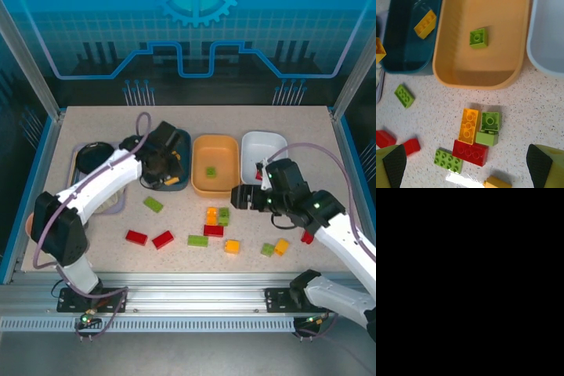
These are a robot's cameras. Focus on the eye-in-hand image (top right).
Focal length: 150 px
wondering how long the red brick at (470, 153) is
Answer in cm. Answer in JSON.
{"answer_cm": 7}
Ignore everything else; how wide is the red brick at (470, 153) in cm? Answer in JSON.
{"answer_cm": 3}
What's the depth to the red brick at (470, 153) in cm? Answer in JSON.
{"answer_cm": 28}
